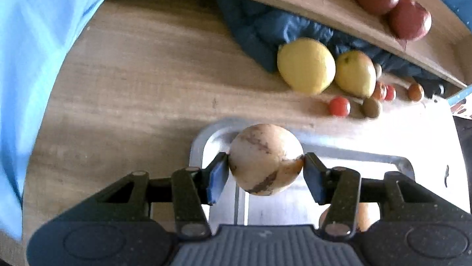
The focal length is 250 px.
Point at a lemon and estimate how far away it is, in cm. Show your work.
Pixel: (306, 64)
Endpoints: (286, 44), (327, 87)
Span in the image = sqrt((327 - 286)^2 + (87 - 44)^2) = 59 px
True span: about 6.1 cm
Depth = focal length * true span / span in the image = 250 * 6.1 / 59 = 25.8 cm
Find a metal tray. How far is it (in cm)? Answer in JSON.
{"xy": [293, 206], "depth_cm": 21.4}
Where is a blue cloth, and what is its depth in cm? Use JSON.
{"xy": [259, 27], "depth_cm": 25.2}
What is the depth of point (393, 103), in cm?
35.1
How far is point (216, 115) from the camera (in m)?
0.22
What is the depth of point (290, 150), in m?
0.14
